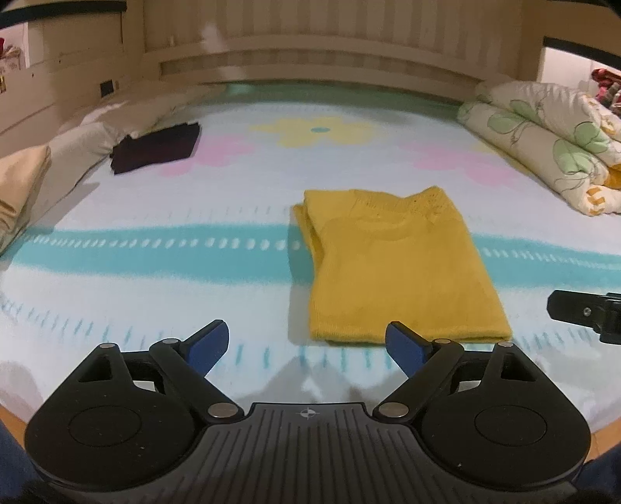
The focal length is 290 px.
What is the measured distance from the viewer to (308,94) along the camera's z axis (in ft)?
3.21

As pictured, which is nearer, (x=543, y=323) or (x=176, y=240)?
(x=543, y=323)

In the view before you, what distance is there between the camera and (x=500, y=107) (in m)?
0.67

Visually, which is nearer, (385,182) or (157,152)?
(385,182)

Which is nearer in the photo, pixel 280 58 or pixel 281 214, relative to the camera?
pixel 281 214

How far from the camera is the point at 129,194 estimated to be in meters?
0.42

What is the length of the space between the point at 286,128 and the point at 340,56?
65.5 centimetres

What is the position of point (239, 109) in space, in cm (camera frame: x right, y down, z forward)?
(-22.1, -48.5, 81.6)

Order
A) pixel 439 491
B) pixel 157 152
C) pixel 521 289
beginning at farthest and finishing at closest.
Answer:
pixel 157 152 > pixel 521 289 > pixel 439 491

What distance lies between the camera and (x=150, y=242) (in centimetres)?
31.7

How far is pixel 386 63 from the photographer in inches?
39.35

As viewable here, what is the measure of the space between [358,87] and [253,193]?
0.97m

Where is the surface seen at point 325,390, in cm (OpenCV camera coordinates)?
(1.2, 9.3, 19.2)

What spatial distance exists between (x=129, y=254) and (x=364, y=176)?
379 millimetres

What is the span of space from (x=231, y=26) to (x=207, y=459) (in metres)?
1.39

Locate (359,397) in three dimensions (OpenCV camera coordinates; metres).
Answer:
(0.036, 0.098, 0.187)

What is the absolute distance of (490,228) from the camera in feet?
1.19

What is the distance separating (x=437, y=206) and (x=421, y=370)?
294 mm

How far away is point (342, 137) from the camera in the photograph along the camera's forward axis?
2.051 feet

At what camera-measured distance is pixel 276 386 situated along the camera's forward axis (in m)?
0.19

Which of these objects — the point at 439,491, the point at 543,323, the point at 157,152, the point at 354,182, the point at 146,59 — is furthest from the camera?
the point at 146,59

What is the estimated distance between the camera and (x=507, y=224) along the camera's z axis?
0.38m

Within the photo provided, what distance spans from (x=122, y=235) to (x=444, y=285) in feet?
1.27
